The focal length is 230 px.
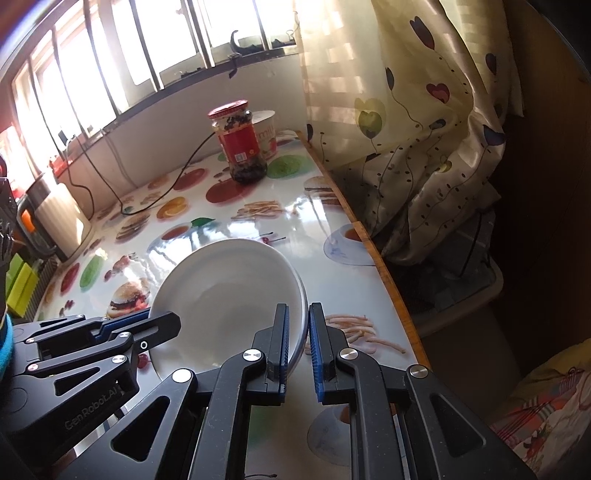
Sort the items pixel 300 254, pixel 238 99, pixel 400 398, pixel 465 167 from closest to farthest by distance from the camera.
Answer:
pixel 400 398, pixel 300 254, pixel 465 167, pixel 238 99

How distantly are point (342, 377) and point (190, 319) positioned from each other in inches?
4.91

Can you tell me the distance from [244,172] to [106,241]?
35.5 centimetres

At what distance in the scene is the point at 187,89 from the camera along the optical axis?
39.8cm

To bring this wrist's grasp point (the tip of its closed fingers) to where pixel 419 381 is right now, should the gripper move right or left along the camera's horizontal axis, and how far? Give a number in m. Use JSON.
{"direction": "right", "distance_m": 0.040}

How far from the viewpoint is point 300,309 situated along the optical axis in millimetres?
119

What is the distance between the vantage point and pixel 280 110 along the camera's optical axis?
0.484 metres

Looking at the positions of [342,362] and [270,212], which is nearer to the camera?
[342,362]

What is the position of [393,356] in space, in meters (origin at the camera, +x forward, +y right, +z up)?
(0.148, 0.075, -0.081)

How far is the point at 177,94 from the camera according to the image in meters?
0.401

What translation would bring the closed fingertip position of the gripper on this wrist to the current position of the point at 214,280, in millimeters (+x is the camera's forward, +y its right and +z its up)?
(31, -61, 14)

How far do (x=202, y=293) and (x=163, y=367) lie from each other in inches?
2.51

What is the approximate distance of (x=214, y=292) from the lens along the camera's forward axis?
0.524ft

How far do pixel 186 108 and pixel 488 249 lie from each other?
32.87 inches

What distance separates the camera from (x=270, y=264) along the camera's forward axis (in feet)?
0.476

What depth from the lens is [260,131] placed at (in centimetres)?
37.0

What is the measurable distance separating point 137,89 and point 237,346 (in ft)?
2.320

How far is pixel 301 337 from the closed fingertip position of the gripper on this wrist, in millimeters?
20

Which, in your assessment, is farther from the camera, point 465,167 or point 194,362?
point 465,167

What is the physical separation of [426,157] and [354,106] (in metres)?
0.164

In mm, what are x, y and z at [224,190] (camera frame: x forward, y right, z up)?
(374, -123, 106)

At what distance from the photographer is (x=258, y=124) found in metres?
0.359

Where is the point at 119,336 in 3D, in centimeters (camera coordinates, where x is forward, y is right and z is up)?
(9.1, -9.7, -4.7)

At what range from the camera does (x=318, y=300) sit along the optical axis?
0.196 metres

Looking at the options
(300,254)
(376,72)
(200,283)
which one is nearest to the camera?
(200,283)

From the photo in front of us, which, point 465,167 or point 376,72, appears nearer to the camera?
point 376,72

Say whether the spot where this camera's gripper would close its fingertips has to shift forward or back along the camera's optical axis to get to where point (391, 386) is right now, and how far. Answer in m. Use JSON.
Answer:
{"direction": "back", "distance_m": 0.066}
